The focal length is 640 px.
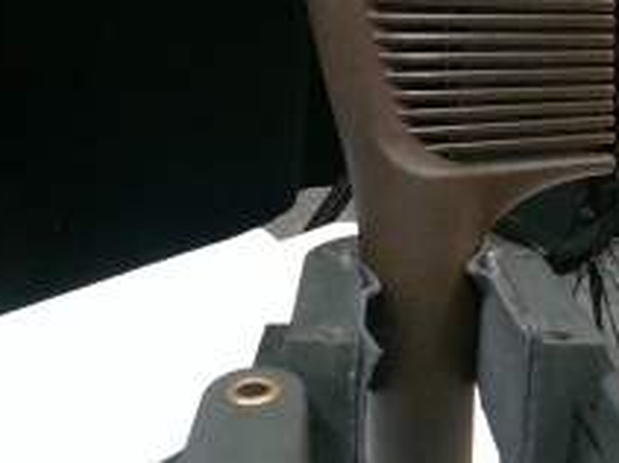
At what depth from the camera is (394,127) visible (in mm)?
90

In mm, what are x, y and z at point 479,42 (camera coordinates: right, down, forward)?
(24, -27, 90)

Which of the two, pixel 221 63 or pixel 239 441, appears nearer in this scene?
pixel 239 441

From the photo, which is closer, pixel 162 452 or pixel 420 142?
pixel 420 142

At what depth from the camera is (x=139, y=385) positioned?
38.5 centimetres

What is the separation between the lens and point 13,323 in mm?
437

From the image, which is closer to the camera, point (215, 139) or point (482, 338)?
point (482, 338)

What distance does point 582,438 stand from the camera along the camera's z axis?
0.07m

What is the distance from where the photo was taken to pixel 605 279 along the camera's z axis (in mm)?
1582

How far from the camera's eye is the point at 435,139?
0.299 feet

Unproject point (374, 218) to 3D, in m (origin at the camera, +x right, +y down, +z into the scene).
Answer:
(0.010, -0.002, 0.094)

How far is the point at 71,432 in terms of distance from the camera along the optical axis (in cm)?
35.5

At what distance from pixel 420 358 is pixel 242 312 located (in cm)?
35.5

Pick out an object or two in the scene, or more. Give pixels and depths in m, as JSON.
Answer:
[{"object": "comb", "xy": [450, 124], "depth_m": 0.091}]

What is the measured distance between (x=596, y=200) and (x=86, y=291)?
59.19 inches

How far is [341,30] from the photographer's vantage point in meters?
0.09

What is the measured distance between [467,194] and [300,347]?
0.03m
